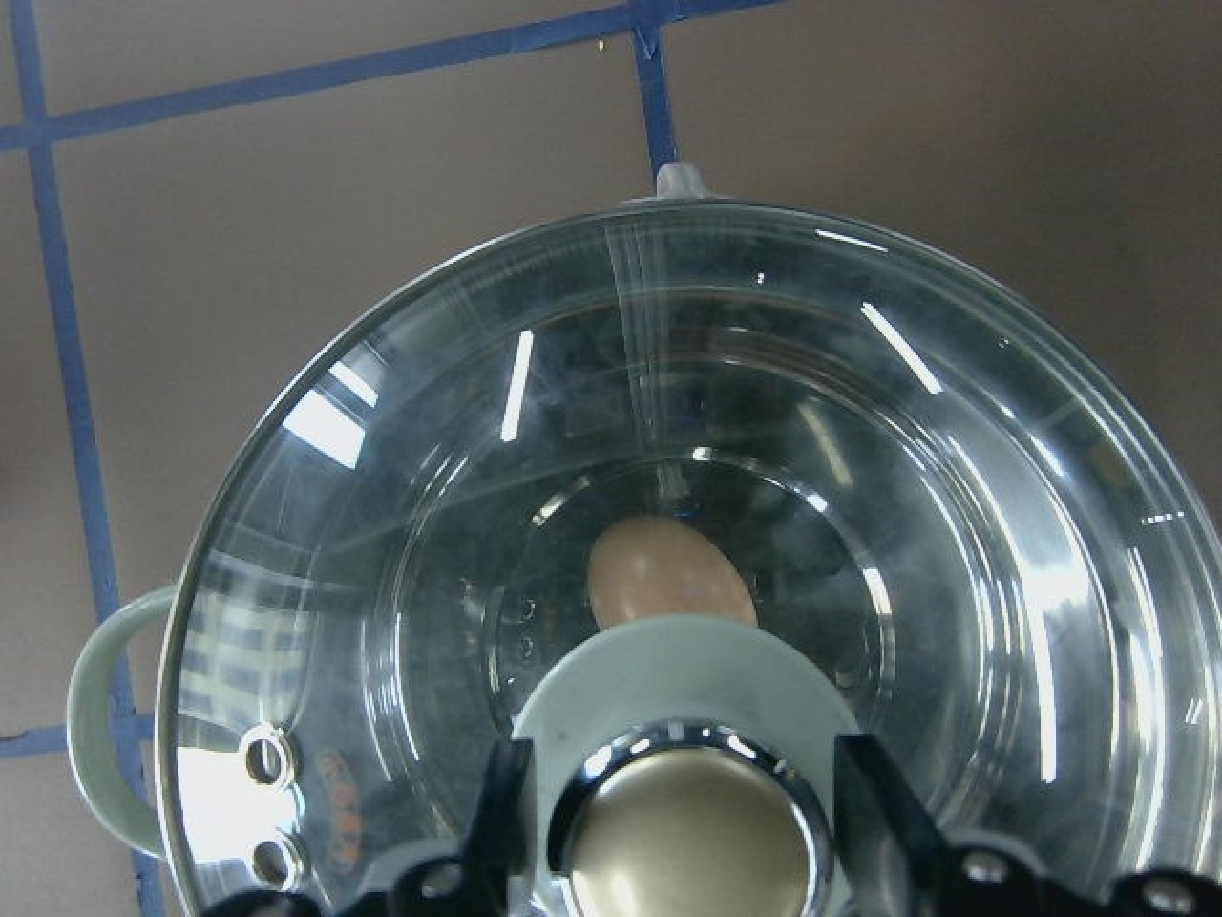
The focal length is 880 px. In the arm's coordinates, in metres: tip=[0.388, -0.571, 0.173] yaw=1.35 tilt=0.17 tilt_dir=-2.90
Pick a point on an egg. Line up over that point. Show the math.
Egg: at (655, 568)
Going straight down, the gripper lands at: (682, 784)
Gap right in the image ≈ -0.008 m
Gap up in the image ≈ 0.032 m
Image right, in the arm's axes = (cos(yaw), sin(yaw)) = (cos(1.35), sin(1.35)) = (0.219, 0.976)
Image up, in the arm's axes = (-sin(yaw), cos(yaw)) = (-0.976, 0.219)
Move = gap right * image right + gap up * image up = -0.008 * (0.219, 0.976) + 0.032 * (-0.976, 0.219) = (-0.033, -0.001) m
Goal = tip + move = (0.388, -0.571) + (-0.033, -0.001) = (0.355, -0.572) m
Length of the move = sqrt((-0.033)^2 + (-0.001)^2) = 0.033 m
Lined up before moving (within 0.02 m)? 0.033 >= 0.02, so no
